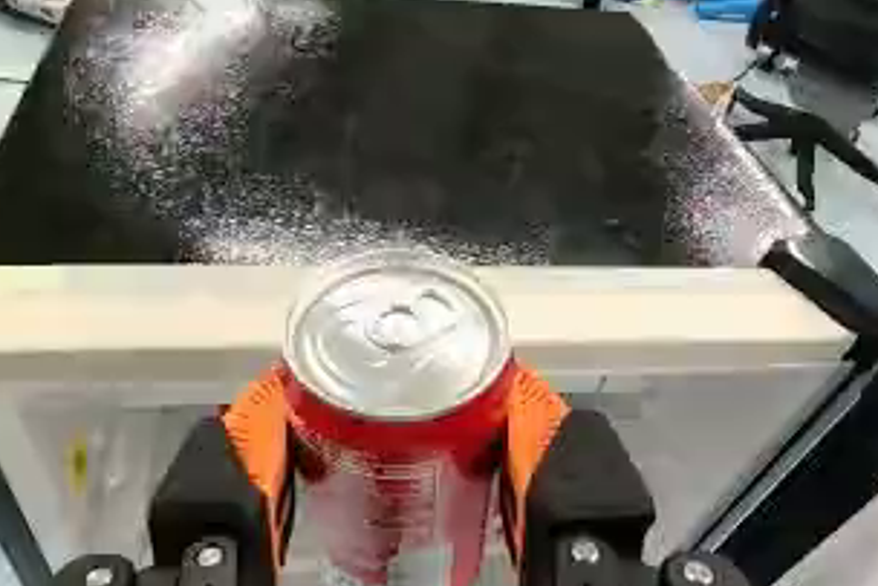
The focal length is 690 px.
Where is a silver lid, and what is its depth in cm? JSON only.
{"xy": [394, 330], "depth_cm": 17.1}
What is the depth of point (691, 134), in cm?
46.8
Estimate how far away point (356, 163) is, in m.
0.398
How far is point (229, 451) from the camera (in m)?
0.153
